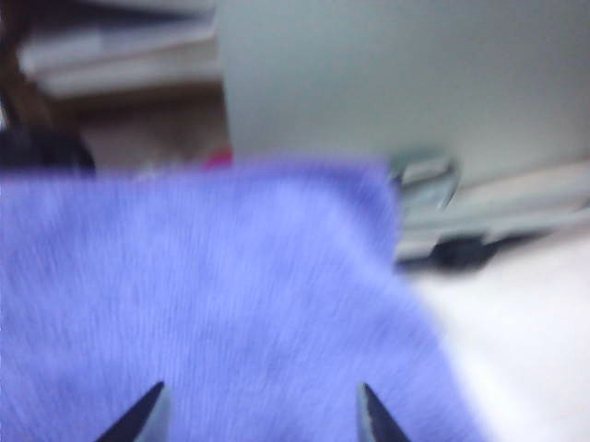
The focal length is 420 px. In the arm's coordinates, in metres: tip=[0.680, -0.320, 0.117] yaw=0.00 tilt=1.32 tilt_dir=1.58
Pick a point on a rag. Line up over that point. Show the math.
Rag: pixel (212, 295)
Where the gripper would land: (268, 434)
Gap right in the picture ≈ -0.019 m
Gap up in the picture ≈ 0.036 m
Picture right, in the arm's axes = (cos(yaw), sin(yaw)) = (cos(0.00), sin(0.00)) = (1.000, 0.000)
Picture up, in the arm's axes = (-sin(yaw), cos(yaw)) = (0.000, 1.000)
Move = gap right * picture right + gap up * picture up = -0.019 * (1.000, 0.000) + 0.036 * (0.000, 1.000) = (-0.019, 0.036) m
New position = tip + move = (0.680, -0.320) + (-0.019, 0.036) = (0.661, -0.284) m
Length of the move = sqrt((-0.019)^2 + 0.036^2) = 0.041 m
Lined up before moving (within 0.02 m)? 0.041 >= 0.02, so no
